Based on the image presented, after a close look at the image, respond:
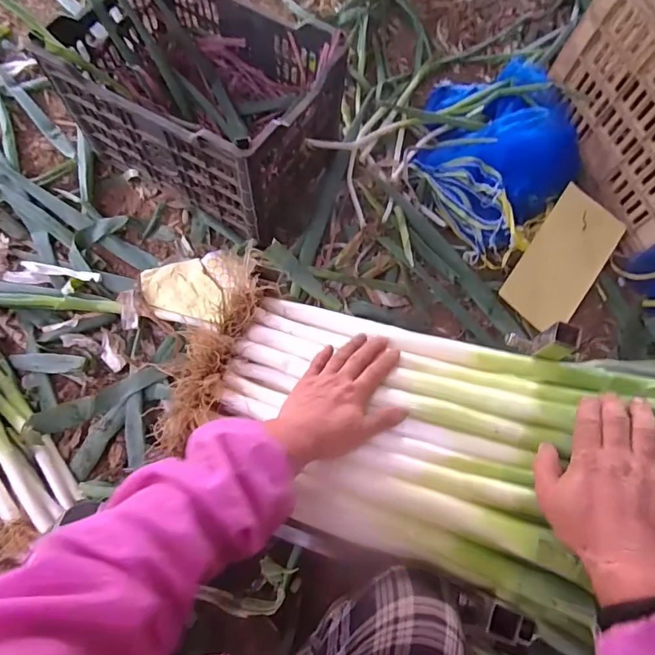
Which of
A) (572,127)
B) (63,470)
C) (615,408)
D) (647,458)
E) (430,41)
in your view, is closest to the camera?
(647,458)

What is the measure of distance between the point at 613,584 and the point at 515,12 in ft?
4.594

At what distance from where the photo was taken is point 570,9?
120.8 cm

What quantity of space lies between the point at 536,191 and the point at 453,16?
2.004 feet

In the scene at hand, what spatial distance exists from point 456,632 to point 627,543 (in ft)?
0.525

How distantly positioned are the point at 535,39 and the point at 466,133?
403 millimetres

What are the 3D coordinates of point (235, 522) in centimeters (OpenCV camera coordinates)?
(-6.8, 14.5, 30.3)

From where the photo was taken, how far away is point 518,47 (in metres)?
1.174

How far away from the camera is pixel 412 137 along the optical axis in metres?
1.051

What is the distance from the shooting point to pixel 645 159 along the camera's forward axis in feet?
2.895

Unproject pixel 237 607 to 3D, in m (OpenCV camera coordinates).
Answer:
(-0.151, 0.475, 0.682)

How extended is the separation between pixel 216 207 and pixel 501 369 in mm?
681

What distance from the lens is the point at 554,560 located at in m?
0.353

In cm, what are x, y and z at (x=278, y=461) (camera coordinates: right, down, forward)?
(-4.1, 11.5, 35.1)

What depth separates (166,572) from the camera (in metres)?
0.264

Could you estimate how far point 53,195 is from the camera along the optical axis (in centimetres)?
93.5

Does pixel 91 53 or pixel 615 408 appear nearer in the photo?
pixel 615 408

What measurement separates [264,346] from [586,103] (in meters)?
0.934

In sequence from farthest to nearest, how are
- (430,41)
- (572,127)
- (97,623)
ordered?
(430,41) → (572,127) → (97,623)

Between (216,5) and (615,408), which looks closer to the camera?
(615,408)

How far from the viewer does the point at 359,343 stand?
1.625 feet

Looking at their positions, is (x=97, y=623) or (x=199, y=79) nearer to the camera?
(x=97, y=623)

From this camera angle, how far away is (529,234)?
925 millimetres
